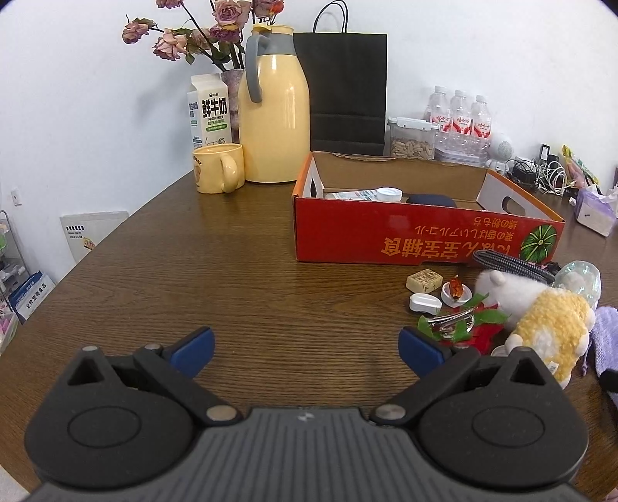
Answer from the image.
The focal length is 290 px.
I need to know which of the surface at [211, 302] and the surface at [416, 165] is farther from the camera. Tell me briefly.
The surface at [416, 165] is the farther one.
I need to know which of the surface at [379, 60] and the surface at [246, 292] is farther from the camera. Tell me briefly.
The surface at [379, 60] is the farther one.
I need to know which of the surface at [383, 16] and the surface at [165, 210] is farther from the camera. Tell me briefly.
The surface at [383, 16] is the farther one.
I'd like the distance from the camera to the surface at [395, 39]. Tell me briefly.
Close to 55.9 cm.
How far would I have to move to get from the surface at [416, 165] to the surface at [379, 60] in a straight line? Tell me briefly.
About 27.9 cm apart.
How far from the surface at [165, 210] is the surface at [395, 39]? Tell me briefly.
Just about 67.8 cm.
I'm wondering how far the surface at [246, 292] is from the surface at [211, 302]. Tell me briefly.
About 3.4 cm, straight-line.
